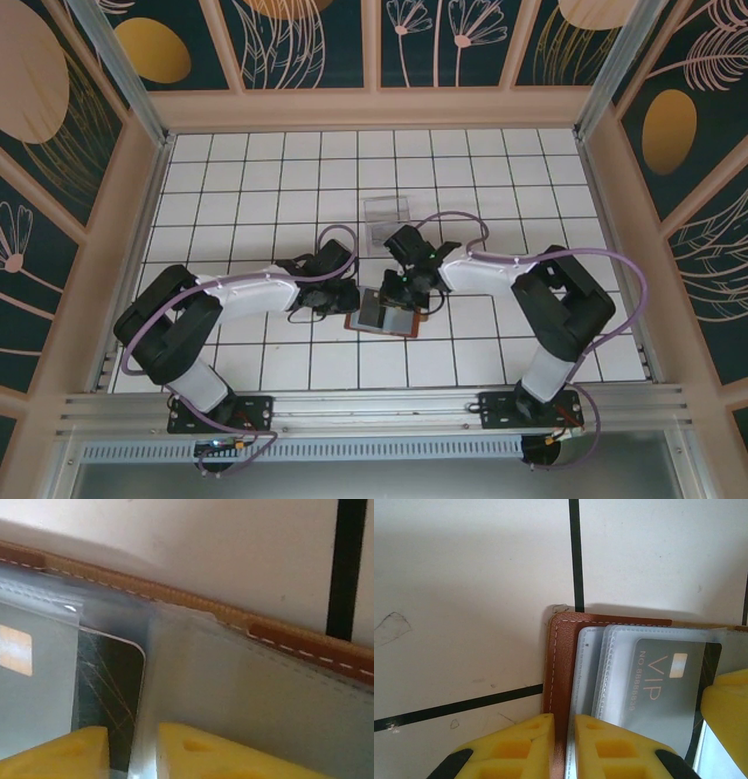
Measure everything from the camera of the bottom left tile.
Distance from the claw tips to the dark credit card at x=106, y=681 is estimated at 0.017 meters.
